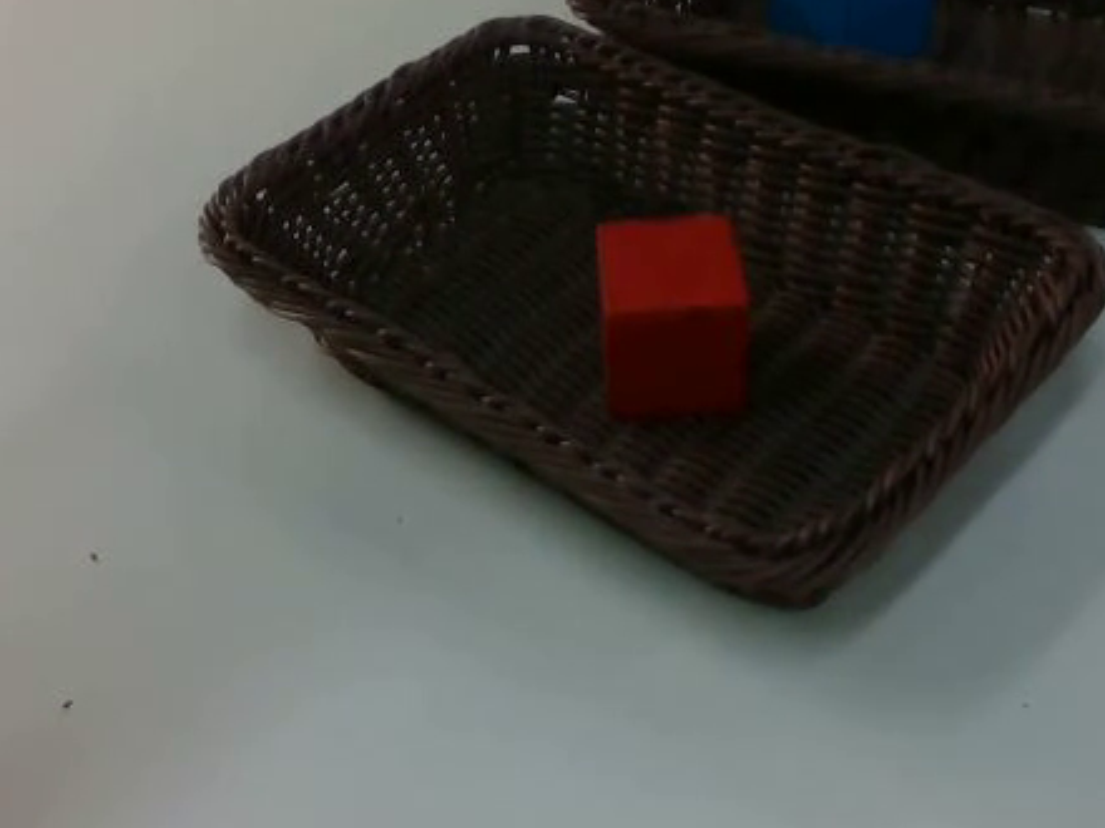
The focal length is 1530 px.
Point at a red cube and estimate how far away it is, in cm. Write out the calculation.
Position in the image: (674, 299)
Opposite edges: (669, 218), (680, 411)
Apparent size = √((680 − 669)² + (411 − 218)²) = 193 px
Actual size ≈ 6.8 cm
Distance = focal length × actual size ÷ apparent size = 1530 × 6.8 ÷ 193 = 53.9 cm
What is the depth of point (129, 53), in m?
0.77
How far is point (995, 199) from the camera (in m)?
0.53
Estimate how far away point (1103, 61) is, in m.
0.67
